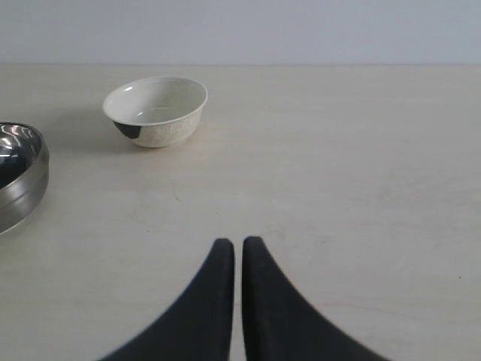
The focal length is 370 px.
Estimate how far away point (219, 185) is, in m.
0.403
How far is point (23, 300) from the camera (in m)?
0.300
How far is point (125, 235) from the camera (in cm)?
35.2
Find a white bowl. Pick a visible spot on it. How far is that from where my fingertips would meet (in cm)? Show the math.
Where the fingertips would meet: pixel (237, 264), depth ~ 12.0 cm
White bowl: pixel (155, 110), depth ~ 50.3 cm
Forward = object depth - fingertip depth = 50.3 - 12.0 = 38.3 cm
Right of the fingertips ~ -11.3 cm
Down from the fingertips ~ -10.6 cm
Straight-line distance = sqrt(forward**2 + right**2 + down**2) = sqrt(38.3**2 + (-11.3)**2 + (-10.6)**2) = 41.3 cm
